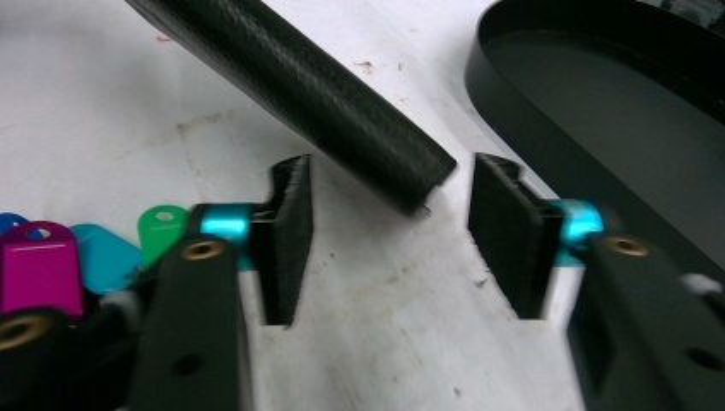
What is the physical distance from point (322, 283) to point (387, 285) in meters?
0.03

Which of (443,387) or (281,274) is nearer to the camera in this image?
(281,274)

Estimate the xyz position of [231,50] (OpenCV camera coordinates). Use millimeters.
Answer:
(-46, -55, 131)

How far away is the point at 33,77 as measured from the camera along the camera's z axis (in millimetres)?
214

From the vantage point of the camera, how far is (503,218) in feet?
0.32

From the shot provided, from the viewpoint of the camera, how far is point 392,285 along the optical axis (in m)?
0.15

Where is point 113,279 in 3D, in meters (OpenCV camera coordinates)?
(-0.090, 0.027, 0.134)

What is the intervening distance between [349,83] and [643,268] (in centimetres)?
9.7

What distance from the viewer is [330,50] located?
0.25 m

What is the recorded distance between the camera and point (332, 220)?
166 mm

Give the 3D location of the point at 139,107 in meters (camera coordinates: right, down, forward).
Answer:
(-0.123, -0.054, 0.204)

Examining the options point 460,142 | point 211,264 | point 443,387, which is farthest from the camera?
point 460,142

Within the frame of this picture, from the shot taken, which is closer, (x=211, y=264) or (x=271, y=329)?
(x=211, y=264)

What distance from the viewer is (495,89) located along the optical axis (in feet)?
0.65

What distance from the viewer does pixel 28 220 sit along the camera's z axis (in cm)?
15.6

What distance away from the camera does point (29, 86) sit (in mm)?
209

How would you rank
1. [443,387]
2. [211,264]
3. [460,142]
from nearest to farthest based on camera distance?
[211,264] → [443,387] → [460,142]

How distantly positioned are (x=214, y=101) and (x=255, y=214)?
15.3cm

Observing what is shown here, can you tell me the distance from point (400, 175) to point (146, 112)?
15.6 centimetres

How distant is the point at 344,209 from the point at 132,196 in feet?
0.32

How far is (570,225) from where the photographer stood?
0.08 m

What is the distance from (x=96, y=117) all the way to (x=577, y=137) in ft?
0.86
